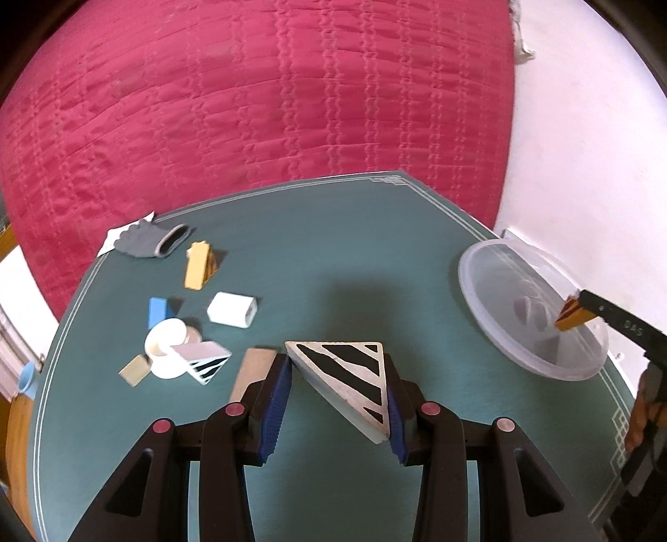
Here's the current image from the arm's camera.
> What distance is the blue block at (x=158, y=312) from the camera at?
24.4 cm
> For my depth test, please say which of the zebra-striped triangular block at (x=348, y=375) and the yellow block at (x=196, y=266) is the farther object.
the yellow block
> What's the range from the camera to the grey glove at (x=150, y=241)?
36.7 cm
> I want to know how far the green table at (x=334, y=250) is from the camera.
34.7 cm
